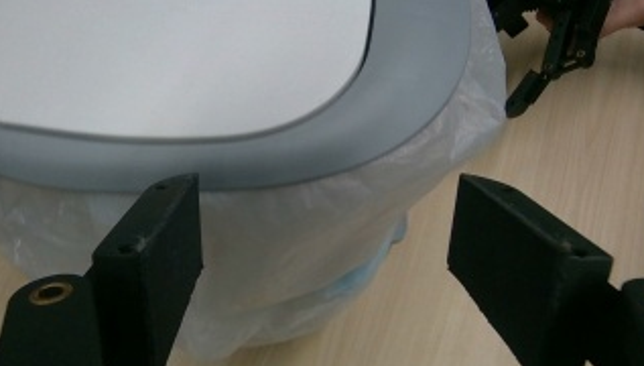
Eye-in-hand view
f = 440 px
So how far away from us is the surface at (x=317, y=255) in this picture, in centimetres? Measured from the camera, the surface at (x=317, y=255) is 17.3 centimetres away.
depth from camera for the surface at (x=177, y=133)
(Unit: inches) From the viewpoint of this photo, the surface at (x=177, y=133) is 5.2 inches away.
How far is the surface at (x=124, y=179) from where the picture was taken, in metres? The surface at (x=124, y=179) appears at a camera distance of 0.131 metres.
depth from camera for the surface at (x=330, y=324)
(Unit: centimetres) The camera is separated from the surface at (x=330, y=324) by 34.9 centimetres.
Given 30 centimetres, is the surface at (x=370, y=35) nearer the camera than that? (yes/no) Yes
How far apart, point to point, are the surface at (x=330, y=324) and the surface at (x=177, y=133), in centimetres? Measured point to point, the surface at (x=330, y=324) and the surface at (x=177, y=133) are 25.6 centimetres apart.
